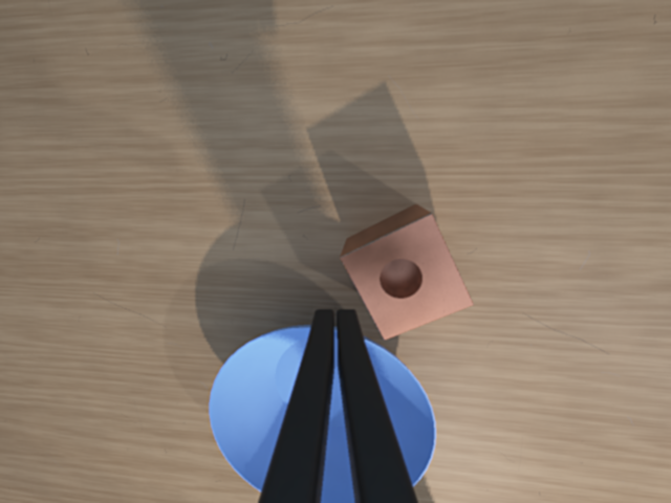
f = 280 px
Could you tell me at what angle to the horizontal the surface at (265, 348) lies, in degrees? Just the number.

51

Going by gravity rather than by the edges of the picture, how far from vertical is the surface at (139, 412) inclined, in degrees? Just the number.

90

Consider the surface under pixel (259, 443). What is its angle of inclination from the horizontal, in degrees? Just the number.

55

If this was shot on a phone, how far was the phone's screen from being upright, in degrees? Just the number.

74

